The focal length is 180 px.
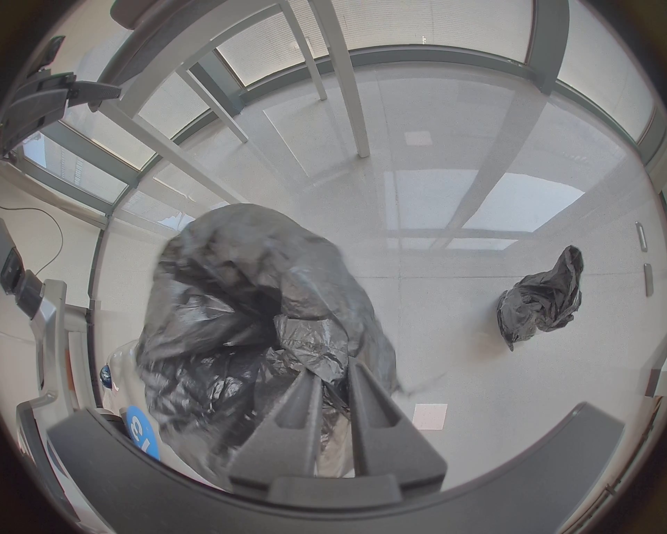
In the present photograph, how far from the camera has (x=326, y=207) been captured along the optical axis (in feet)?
1.272

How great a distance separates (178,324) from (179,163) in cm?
30.9

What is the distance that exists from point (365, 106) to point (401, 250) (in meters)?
0.479

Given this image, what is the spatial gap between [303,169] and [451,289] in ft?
1.434

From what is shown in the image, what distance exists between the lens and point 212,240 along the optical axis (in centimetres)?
12.1

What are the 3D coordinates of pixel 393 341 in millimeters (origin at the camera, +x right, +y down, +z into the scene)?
(105, 128, 290)

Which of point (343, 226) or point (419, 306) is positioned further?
point (343, 226)

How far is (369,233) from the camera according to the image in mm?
345

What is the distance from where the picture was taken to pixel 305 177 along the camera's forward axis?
426 mm

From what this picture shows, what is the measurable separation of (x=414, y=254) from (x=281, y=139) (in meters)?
0.534

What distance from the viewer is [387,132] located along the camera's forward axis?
0.390m

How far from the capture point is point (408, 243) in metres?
0.319

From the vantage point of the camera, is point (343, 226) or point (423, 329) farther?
point (343, 226)

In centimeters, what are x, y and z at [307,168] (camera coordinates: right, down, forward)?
(-6.5, -25.6, 43.1)

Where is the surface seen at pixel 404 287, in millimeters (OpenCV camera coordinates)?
(126, 36, 304)

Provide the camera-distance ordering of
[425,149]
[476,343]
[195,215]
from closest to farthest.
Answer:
1. [476,343]
2. [425,149]
3. [195,215]

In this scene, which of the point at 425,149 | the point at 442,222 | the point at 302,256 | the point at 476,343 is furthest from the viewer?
the point at 425,149

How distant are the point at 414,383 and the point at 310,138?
645 mm

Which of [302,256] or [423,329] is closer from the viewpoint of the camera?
[302,256]

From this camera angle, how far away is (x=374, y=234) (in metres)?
0.342

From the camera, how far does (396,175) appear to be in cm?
35.6

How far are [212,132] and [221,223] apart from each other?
41.84 inches

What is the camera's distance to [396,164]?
362 mm
